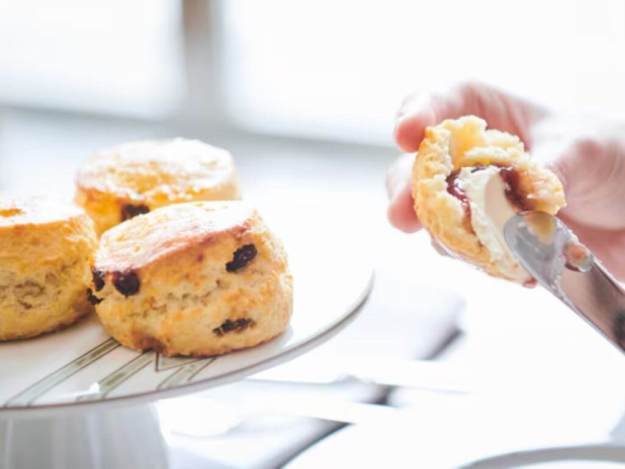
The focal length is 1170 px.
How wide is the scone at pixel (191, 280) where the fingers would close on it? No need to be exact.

60 mm

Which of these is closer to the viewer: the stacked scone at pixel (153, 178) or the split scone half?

the split scone half

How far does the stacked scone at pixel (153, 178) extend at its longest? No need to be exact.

59 mm

